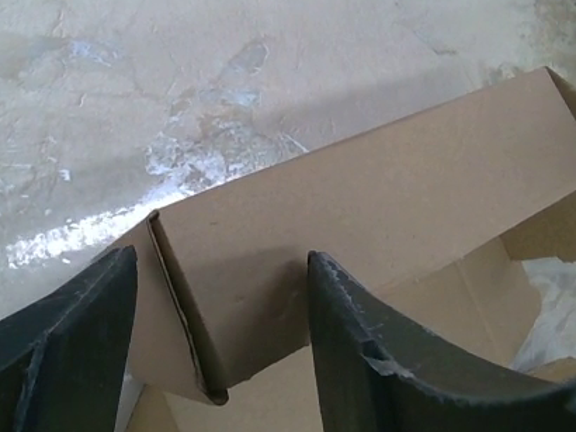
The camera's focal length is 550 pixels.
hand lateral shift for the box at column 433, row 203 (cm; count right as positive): 6.9
